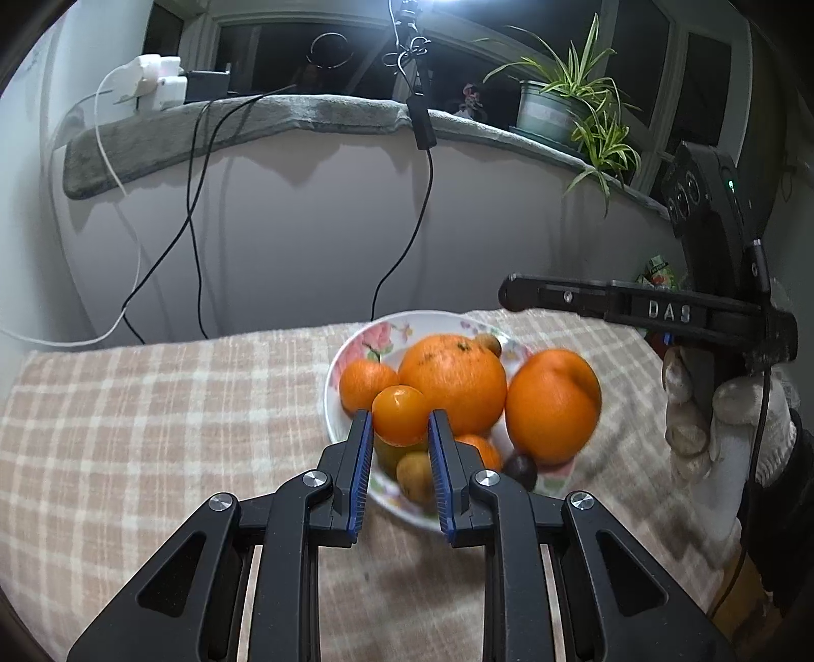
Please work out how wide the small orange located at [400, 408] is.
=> about 2.1cm
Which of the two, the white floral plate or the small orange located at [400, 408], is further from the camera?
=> the white floral plate
